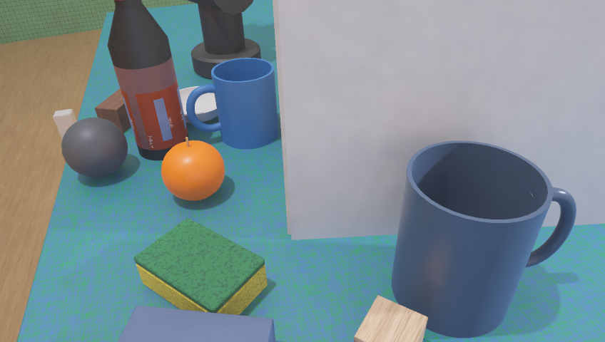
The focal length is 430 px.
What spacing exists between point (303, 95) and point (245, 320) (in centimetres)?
16.5

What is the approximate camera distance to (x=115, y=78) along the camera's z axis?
72.4cm

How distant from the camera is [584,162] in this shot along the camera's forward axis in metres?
0.36

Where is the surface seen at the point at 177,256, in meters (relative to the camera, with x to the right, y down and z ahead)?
(-0.100, 0.068, 0.345)

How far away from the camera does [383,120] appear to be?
0.33 metres

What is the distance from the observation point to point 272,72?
1.650ft

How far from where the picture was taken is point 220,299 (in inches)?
12.17

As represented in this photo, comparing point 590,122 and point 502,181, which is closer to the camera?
point 502,181

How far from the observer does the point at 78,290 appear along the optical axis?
1.181ft

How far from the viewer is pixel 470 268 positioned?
0.896 feet

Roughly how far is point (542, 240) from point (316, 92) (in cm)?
25.3

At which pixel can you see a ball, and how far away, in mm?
(94,147), 450 mm

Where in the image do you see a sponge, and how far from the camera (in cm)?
(202,270), 33.2 cm

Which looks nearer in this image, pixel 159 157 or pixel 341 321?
pixel 341 321

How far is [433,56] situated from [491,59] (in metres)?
0.04

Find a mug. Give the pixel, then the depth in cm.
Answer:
[240, 102], 49.5 cm

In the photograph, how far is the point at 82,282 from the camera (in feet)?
1.20

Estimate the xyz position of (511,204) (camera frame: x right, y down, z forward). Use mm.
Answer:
(156, 25, 321)

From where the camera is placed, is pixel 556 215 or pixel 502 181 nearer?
pixel 502 181

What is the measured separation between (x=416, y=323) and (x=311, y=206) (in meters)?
0.13
